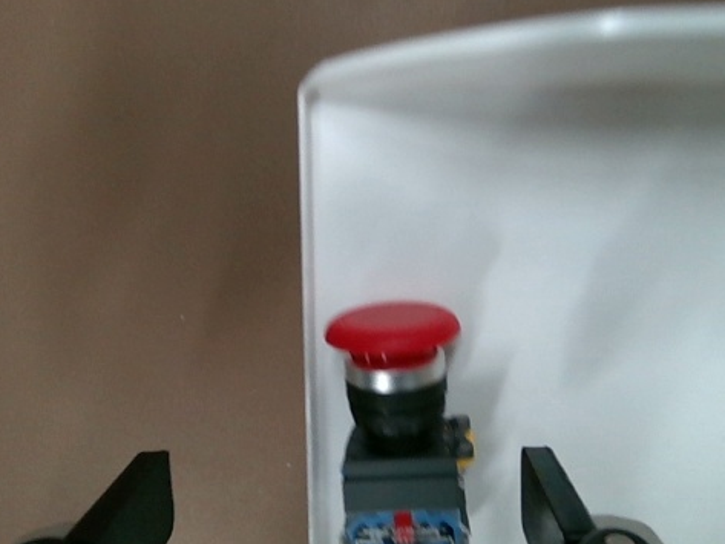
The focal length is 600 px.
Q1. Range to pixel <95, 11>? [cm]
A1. 34 cm

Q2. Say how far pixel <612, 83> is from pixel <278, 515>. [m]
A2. 0.31 m

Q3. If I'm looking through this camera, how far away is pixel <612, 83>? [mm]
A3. 246 mm

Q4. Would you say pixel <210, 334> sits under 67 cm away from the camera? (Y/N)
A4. Y

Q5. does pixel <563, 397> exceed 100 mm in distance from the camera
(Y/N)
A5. Y

